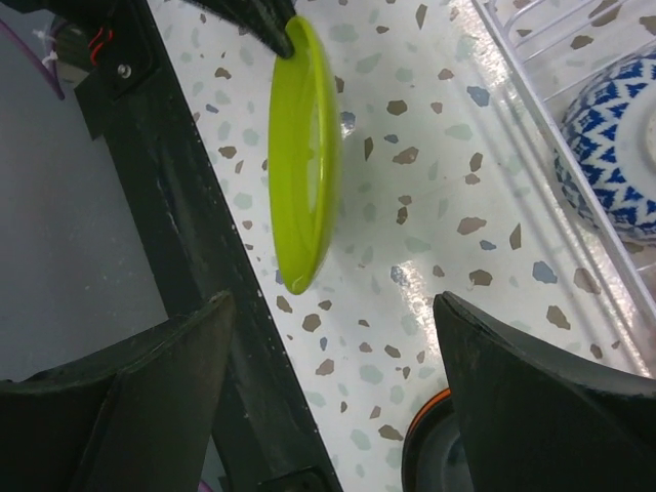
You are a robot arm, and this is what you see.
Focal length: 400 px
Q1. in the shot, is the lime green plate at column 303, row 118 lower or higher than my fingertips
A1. In the shot, the lime green plate at column 303, row 118 appears higher than the fingertips.

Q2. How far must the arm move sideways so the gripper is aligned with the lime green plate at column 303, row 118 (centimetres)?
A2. To line the gripper up with the lime green plate at column 303, row 118, it needs to move 2 cm left.

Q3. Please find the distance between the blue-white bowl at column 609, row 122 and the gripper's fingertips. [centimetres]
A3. Measured from the fingertips, the blue-white bowl at column 609, row 122 is 18 cm away.

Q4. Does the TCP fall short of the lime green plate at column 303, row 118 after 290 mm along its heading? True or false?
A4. False

